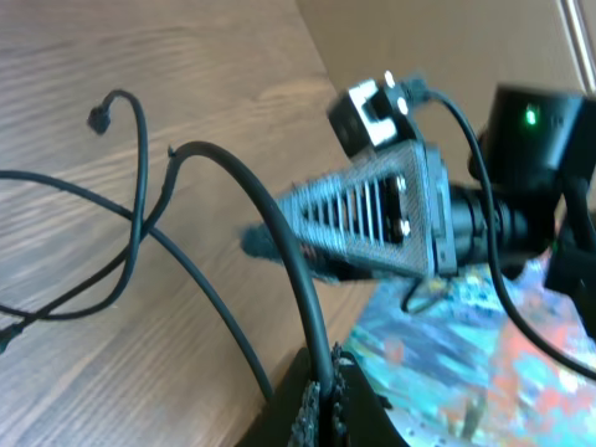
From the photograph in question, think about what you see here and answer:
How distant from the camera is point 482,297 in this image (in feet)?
3.016

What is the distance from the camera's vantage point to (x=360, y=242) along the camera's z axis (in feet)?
0.620

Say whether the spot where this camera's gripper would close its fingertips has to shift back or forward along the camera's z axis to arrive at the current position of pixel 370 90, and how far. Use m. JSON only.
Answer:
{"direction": "forward", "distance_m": 0.158}

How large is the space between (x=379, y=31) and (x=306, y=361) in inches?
31.01

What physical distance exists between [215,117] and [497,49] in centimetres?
49.0

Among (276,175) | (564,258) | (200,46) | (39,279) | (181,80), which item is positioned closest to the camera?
(564,258)

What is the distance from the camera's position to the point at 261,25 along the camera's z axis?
27.68 inches

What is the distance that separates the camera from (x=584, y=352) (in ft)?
2.764

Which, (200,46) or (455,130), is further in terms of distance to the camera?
(455,130)

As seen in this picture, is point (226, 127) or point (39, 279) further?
point (226, 127)

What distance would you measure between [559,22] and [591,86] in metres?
0.116

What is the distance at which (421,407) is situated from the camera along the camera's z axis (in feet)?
3.915

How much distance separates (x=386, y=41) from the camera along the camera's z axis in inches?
29.60

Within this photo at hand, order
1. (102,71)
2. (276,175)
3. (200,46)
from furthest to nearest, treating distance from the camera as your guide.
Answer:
(276,175)
(200,46)
(102,71)

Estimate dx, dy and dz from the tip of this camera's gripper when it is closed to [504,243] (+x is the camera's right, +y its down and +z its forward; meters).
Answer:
(0.128, -0.020, 0.157)

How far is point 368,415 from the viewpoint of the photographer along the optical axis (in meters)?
0.062

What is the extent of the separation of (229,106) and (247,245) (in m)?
0.369

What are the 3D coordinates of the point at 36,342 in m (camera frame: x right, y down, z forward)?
(-0.226, 0.103, 0.366)

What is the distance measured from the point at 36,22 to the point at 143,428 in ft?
1.386

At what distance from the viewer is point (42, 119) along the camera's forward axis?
41.0 cm

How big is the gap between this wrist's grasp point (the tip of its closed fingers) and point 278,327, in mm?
504

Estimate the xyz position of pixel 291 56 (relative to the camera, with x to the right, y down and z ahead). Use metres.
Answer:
(-0.011, -0.310, 0.752)

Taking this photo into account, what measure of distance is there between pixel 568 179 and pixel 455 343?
88.9cm

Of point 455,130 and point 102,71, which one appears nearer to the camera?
point 102,71

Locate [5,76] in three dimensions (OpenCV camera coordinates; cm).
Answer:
(-27.0, -13.7, 39.4)

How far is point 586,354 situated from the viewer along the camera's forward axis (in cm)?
84.2

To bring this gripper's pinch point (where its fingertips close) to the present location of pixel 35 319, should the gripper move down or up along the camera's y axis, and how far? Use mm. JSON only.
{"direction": "down", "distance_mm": 50}
